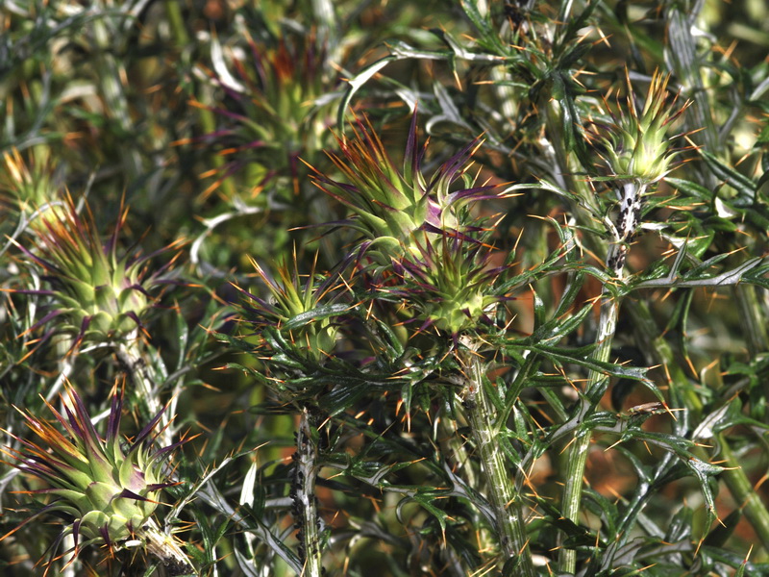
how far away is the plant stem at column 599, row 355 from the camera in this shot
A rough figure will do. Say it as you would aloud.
Forty-three centimetres

